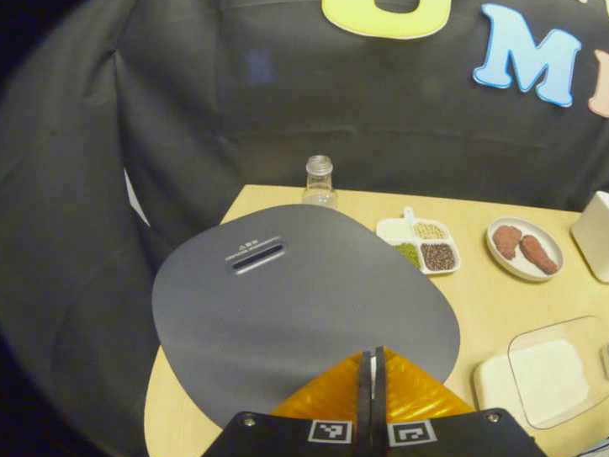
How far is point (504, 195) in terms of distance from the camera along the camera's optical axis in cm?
71.8

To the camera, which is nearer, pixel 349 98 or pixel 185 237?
pixel 349 98

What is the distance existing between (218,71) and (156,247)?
638 mm

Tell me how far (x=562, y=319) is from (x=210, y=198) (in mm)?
977

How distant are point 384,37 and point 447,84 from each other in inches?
8.18

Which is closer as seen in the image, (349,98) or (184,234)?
(349,98)

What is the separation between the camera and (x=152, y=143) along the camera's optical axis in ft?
2.12

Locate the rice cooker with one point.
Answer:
[305,301]

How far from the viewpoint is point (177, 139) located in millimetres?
652

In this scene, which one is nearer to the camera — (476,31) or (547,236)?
(476,31)

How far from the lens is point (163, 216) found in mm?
841

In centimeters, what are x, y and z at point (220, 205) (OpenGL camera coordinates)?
(-26.4, 7.7, -80.9)

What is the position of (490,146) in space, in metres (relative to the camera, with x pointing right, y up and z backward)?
(0.522, 0.275, -0.604)

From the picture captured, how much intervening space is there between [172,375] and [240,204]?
1.599 feet

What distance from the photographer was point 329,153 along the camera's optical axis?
674 millimetres

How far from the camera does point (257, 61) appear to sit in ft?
1.68

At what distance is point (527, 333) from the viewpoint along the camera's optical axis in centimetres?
32.3

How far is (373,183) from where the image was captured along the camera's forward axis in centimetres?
72.9
